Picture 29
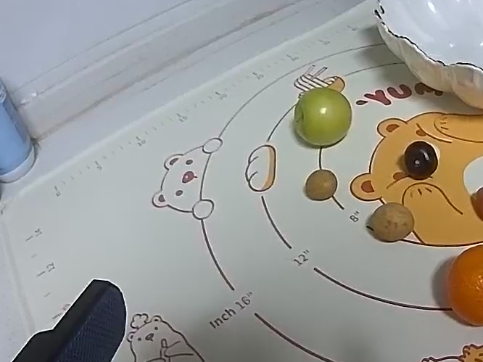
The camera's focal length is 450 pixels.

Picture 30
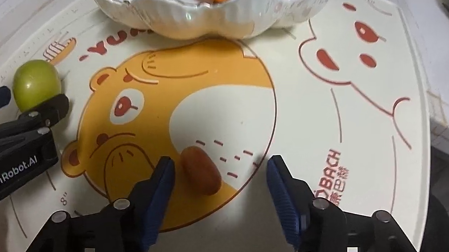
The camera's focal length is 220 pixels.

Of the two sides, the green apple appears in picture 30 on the left.
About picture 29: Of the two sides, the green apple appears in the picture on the right.
